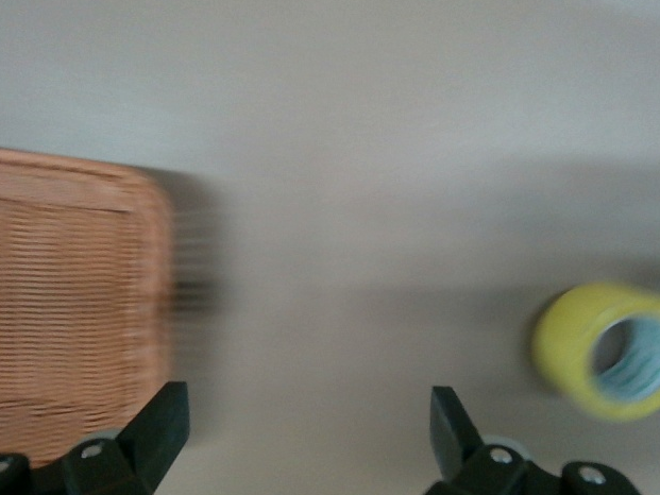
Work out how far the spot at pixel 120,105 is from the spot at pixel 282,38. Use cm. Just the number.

13.6

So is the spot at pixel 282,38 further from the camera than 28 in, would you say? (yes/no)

No

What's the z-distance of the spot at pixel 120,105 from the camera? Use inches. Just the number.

12.6

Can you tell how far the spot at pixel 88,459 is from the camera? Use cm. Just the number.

10.3

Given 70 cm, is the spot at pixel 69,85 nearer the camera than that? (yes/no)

Yes

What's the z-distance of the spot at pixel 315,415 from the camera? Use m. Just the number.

0.372

